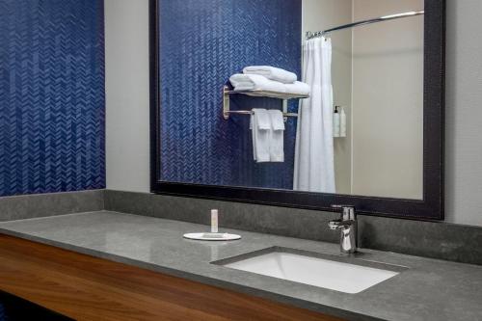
measured depth of the spot at (19, 254):
2.1 m.
camera proximity the small round tray near (212, 236) vs the spot at (32, 189):
The small round tray near (212, 236).
the bathroom sink near (315, 269) distance to camera:
1.9 m.
distance between the small round tray near (212, 236) and the bathroom sink near (315, 269):
0.3 m.
estimated 3D distance, the spot at (38, 43) to the spot at (451, 204):
1.3 m.
